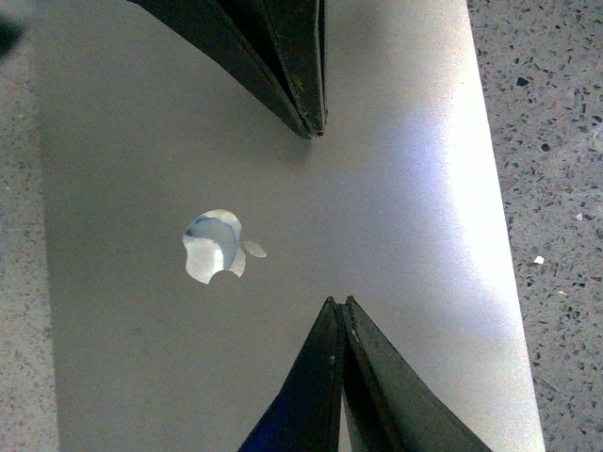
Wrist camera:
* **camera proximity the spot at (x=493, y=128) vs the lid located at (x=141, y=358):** the spot at (x=493, y=128)
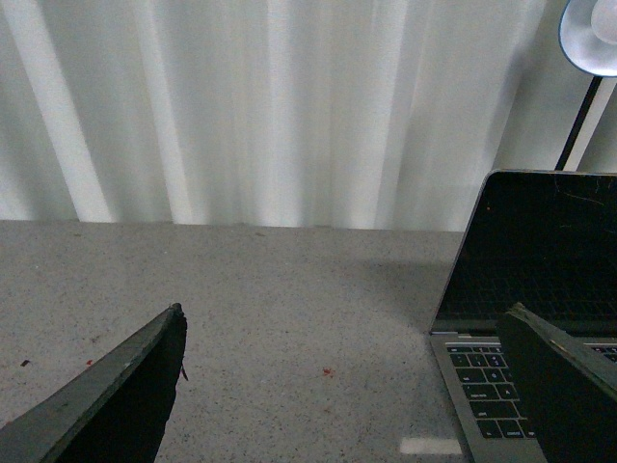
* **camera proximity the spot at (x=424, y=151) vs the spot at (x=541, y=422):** the spot at (x=541, y=422)
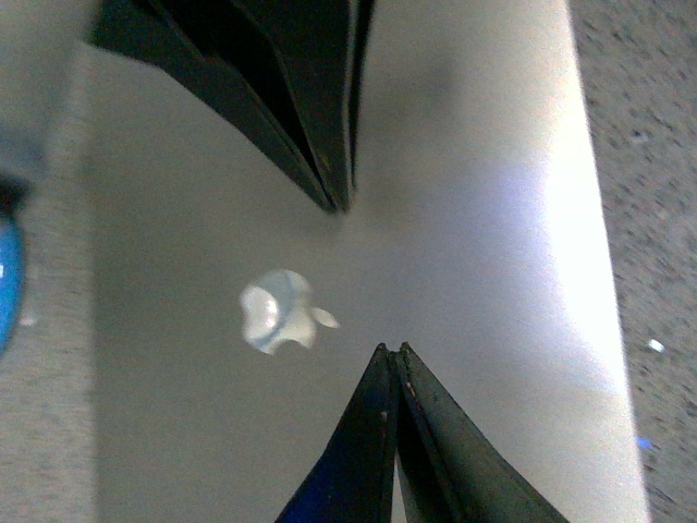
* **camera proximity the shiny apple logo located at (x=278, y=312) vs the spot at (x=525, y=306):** the spot at (x=525, y=306)
